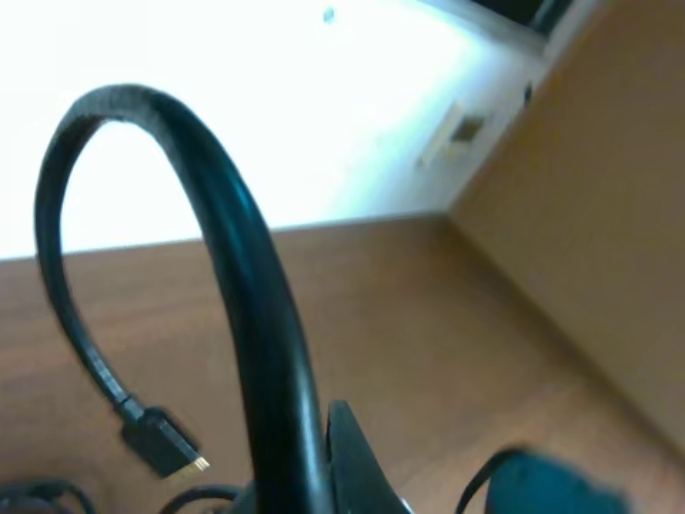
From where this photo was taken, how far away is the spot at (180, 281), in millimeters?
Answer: 584 mm or so.
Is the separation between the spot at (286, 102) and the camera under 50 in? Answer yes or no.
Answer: yes
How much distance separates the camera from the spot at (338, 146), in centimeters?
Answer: I'd say 69.3 cm.
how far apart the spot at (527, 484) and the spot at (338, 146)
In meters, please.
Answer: I'd say 0.547 m.
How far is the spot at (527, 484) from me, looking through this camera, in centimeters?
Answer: Estimated at 23.3 cm.
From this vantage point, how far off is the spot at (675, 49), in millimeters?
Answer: Maybe 763 mm.
